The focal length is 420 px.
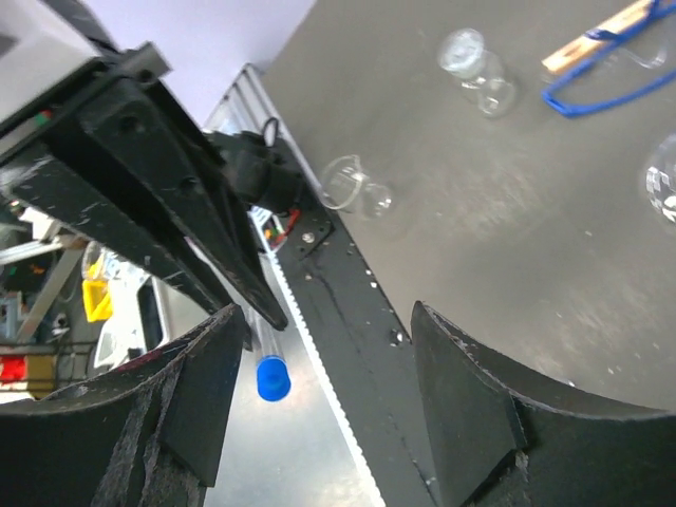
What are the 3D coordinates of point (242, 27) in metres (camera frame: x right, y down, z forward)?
(-0.162, -0.388, 0.694)

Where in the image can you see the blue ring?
(592, 100)

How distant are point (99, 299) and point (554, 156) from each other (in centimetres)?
267.5

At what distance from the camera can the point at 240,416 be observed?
23.07 inches

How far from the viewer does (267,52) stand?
2.442 ft

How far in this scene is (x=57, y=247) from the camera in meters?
2.77

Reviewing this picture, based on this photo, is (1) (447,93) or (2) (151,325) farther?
(2) (151,325)

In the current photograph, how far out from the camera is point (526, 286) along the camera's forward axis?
36.9 cm

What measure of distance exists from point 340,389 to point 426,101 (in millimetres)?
347

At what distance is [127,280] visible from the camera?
2.833 feet

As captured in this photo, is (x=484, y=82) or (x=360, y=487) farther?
(x=360, y=487)

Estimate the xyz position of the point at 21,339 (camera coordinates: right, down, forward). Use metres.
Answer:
(-2.446, 0.638, 3.163)

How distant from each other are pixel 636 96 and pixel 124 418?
1.387 ft

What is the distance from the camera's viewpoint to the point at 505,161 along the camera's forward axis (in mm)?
403

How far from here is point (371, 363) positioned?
0.46 meters

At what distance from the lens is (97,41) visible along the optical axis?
0.20 meters

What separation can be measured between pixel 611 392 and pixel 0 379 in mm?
3549

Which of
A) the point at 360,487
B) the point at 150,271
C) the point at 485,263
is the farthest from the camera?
the point at 360,487
